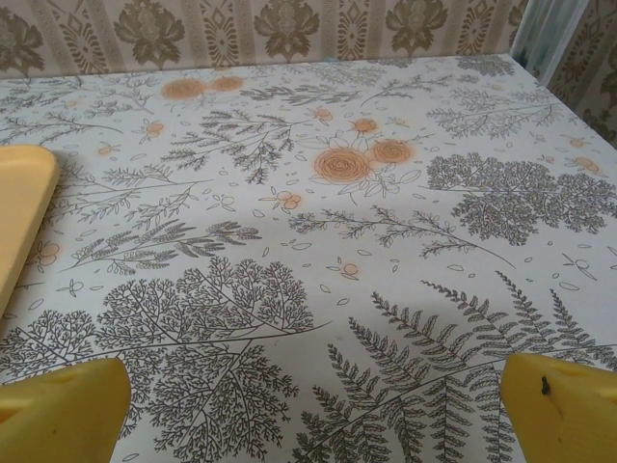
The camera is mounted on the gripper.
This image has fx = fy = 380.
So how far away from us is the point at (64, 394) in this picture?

~7.2 cm.

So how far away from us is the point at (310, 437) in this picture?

~15.3 cm.

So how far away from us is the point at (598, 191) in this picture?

~25.4 cm.

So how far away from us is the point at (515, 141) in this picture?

~29.4 cm.

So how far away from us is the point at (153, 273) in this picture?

~20.8 cm.

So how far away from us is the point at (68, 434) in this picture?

~7.2 cm.

